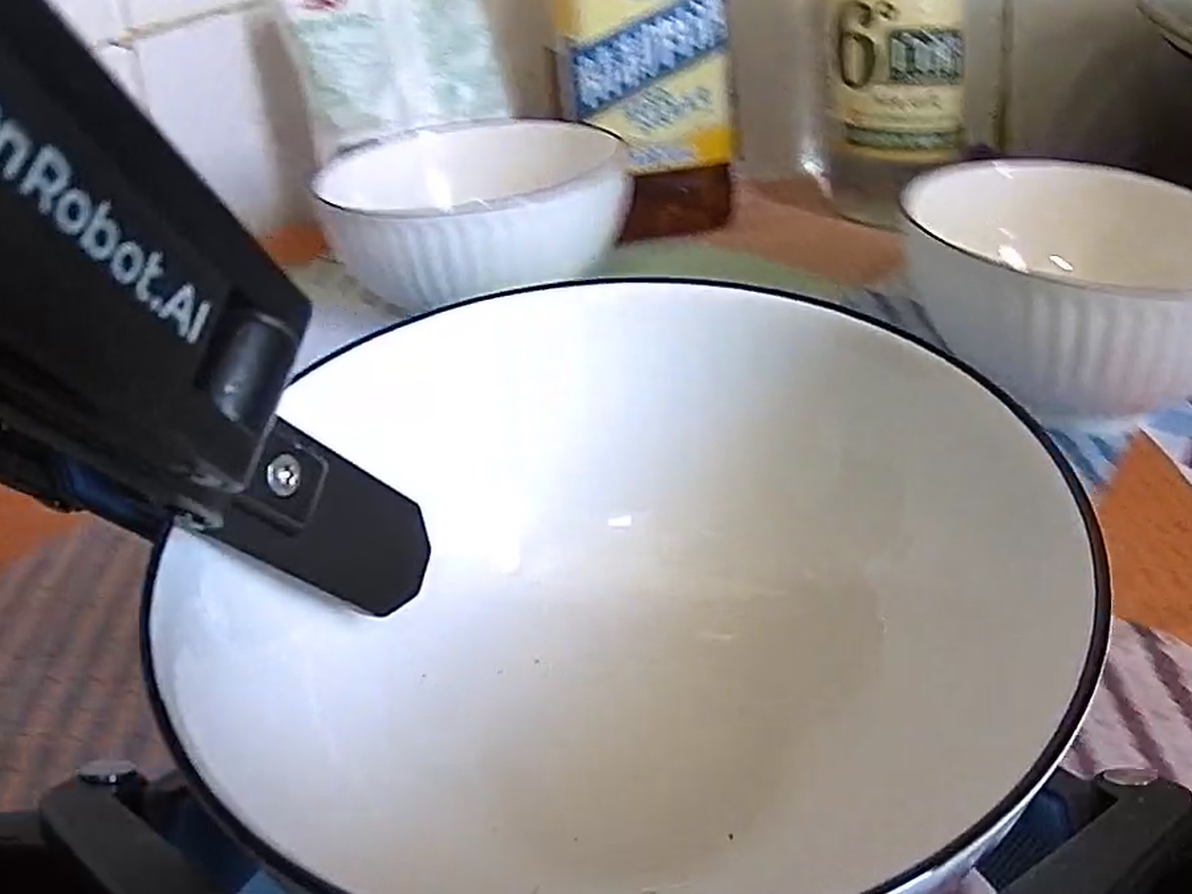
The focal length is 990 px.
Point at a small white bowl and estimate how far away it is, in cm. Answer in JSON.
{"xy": [505, 206], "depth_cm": 31.1}
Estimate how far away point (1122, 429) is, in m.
0.276
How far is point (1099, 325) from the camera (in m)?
0.228
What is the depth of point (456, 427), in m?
0.160
